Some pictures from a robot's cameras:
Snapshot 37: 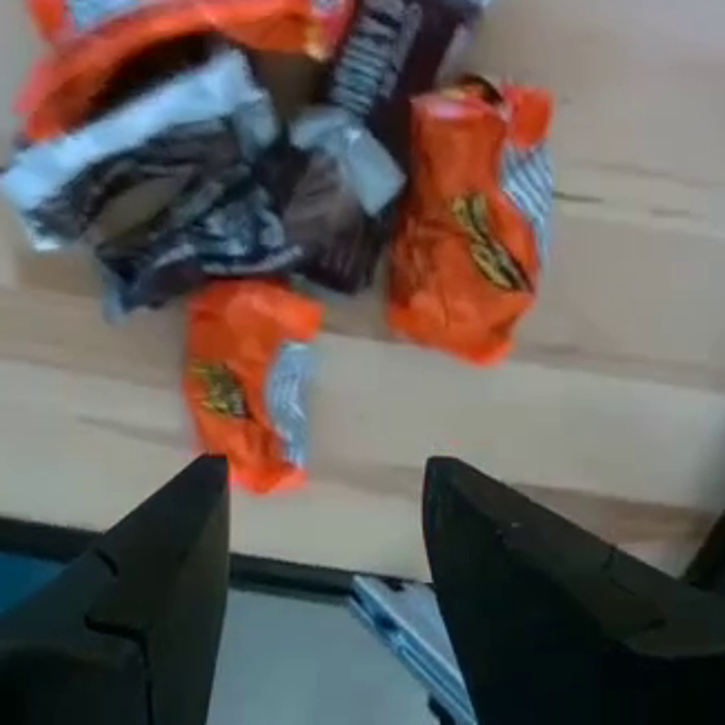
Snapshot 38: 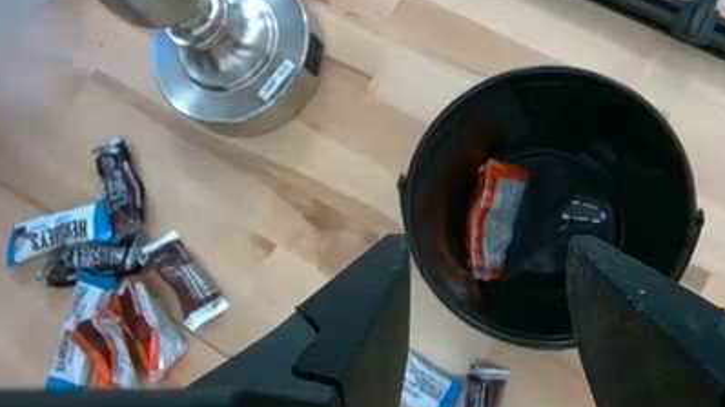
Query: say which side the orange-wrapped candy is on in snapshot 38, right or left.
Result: right
